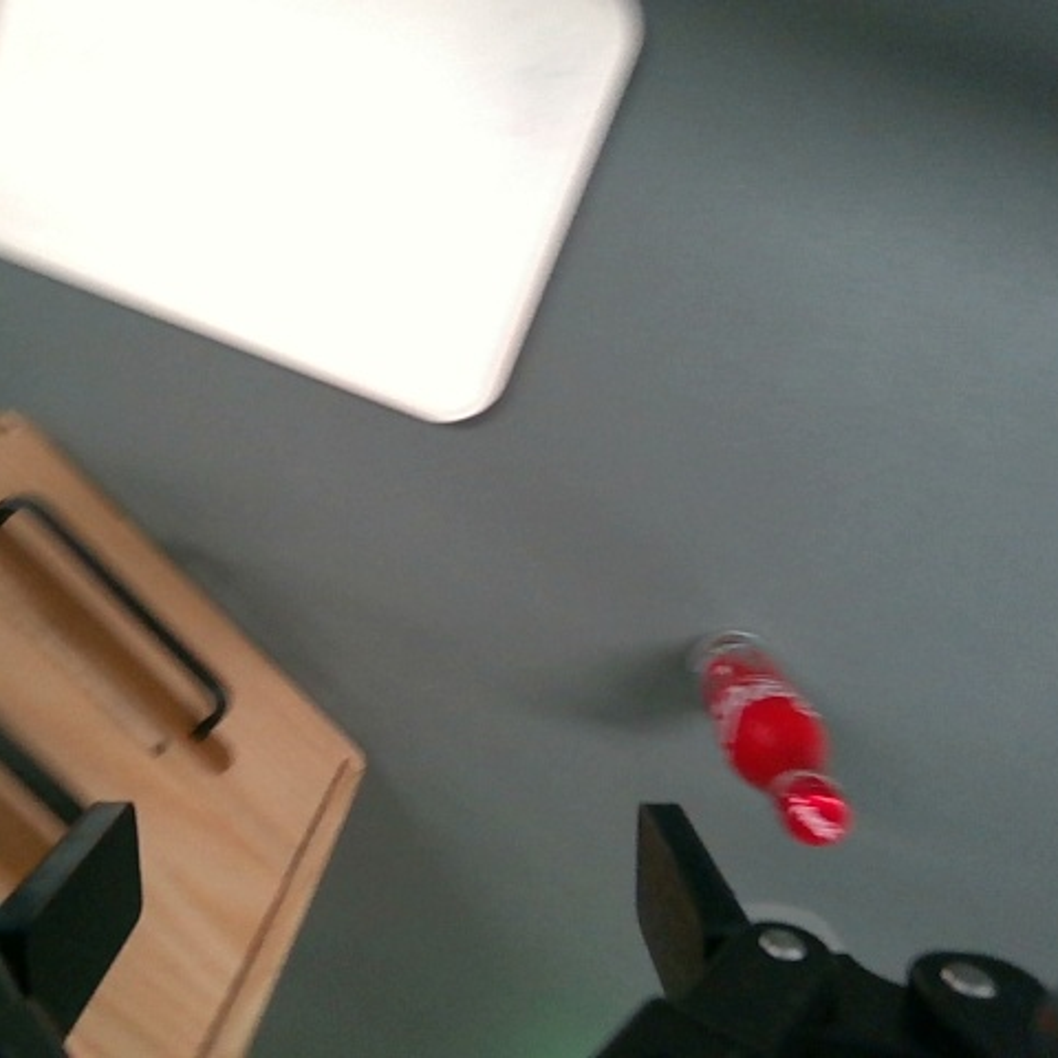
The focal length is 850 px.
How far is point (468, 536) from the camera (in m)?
0.568
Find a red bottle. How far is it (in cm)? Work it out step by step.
Position in the image: (765, 721)
Endpoints: (729, 756), (821, 719)
Size in the image = sqrt((821 - 729)**2 + (756 - 719)**2) = 99 px
Actual size ~ 5.2 cm
Depth = focal length * actual size / size in the image = 850 * 5.2 / 99 = 44.6 cm
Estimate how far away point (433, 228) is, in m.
0.526
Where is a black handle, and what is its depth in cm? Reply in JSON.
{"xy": [31, 505], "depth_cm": 48.0}
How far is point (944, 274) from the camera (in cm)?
49.9
